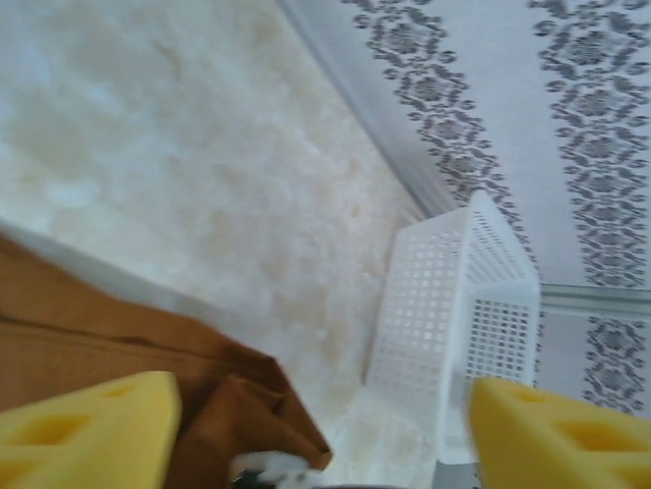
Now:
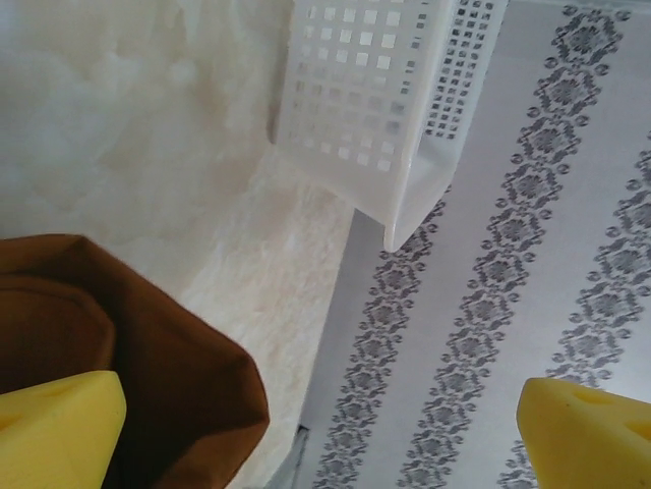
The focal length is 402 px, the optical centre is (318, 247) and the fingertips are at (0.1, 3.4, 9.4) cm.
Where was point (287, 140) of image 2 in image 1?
[373, 383]
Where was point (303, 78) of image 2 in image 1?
[384, 346]
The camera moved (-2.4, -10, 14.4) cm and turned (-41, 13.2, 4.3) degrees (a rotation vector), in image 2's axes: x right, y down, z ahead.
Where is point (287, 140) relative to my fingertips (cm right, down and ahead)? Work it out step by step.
Match in image 1: (373, 383)
Lens distortion: small
With the camera's turn undone = (373, 383) rotated by (41, -13.2, -4.3) degrees = (275, 80)
Shift in y = 80 − 140 = -60 px
Pixels from centre = 80 − 247 = -167 px
Depth = (focal length × move down − pixels from centre × move ahead) / shift = (402 × (-10) − (-167) × 14.4) / (-60) = (-4020 − (-2404.8)) / (-60) = -1615.2 / (-60) = 26.9 cm
Right of the camera = (x − centre x) × depth / focal length = (287 − 318) × 26.9 / 402 = -2.1 cm
Down from the camera = (y − centre y) × depth / focal length = (140 − 247) × 26.9 / 402 = -7.2 cm
Offset = (right, down, depth) − fingertips = (-2.1, -7.2, 26.9) − (0.1, 3.4, 9.4) = (-2.2, -10.6, 17.5) cm
Would the fingertips close on that exact spot? no
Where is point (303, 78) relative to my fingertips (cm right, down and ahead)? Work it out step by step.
Match in image 1: (384, 346)
Lens distortion: small
With the camera's turn undone = (384, 346) rotated by (41, -13.2, -4.3) degrees = (284, 38)
Shift in y = 38 − 78 = -40 px
Pixels from centre = 38 − 247 = -209 px
Depth = (focal length × move down − pixels from centre × move ahead) / shift = (402 × (-10) − (-209) × 14.4) / (-40) = (-4020 − (-3009.6)) / (-40) = -1010.4 / (-40) = 25.3 cm
Right of the camera = (x − centre x) × depth / focal length = (303 − 318) × 25.3 / 402 = -0.9 cm
Down from the camera = (y − centre y) × depth / focal length = (78 − 247) × 25.3 / 402 = -10.6 cm
Offset = (right, down, depth) − fingertips = (-0.9, -10.6, 25.3) − (0.1, 3.4, 9.4) = (-1.0, -14.0, 15.9) cm
Would the fingertips close on that exact spot? no
